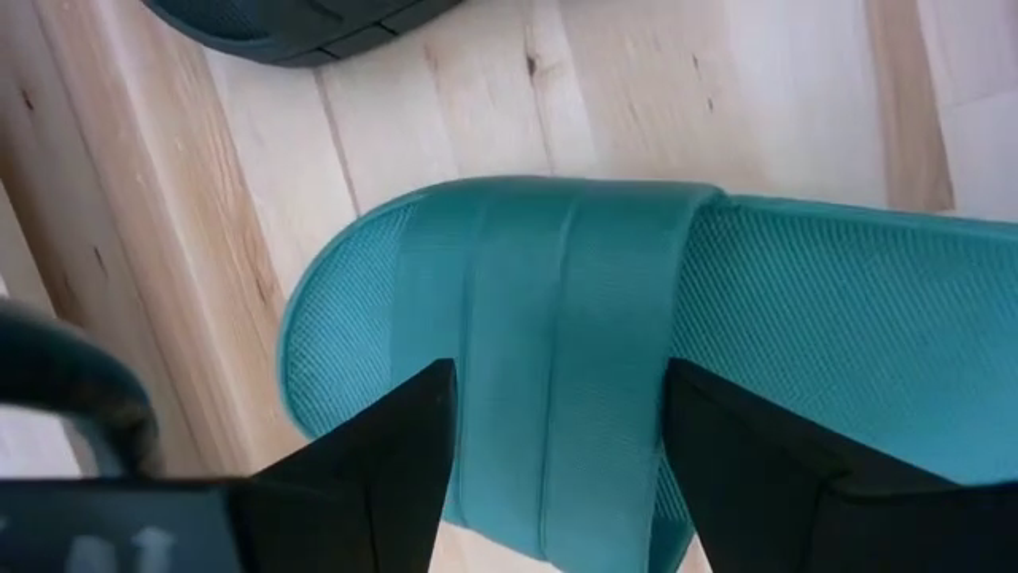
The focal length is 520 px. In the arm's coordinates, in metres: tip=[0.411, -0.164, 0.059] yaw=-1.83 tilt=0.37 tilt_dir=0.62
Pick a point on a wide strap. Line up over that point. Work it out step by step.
Wide strap: at (555, 319)
Spot straight below the gripper: (562, 378)
Gap right in the image ≈ -0.002 m
Gap up in the image ≈ 0.013 m
Image right, in the arm's axes = (cos(yaw), sin(yaw)) = (cos(-1.83), sin(-1.83)) = (-0.256, -0.967)
Image up, in the arm's axes = (-sin(yaw), cos(yaw)) = (0.967, -0.256)
Move = gap right · image right + gap up · image up = -0.002 · (-0.256, -0.967) + 0.013 · (0.967, -0.256) = (0.013, -0.001) m
New position = tip + move = (0.411, -0.164) + (0.013, -0.001) = (0.424, -0.165) m
Distance to move = √(0.013² + (-0.001)²) = 0.013 m
Already lined up (within 0.02 m)? 0.013 < 0.02, so yes
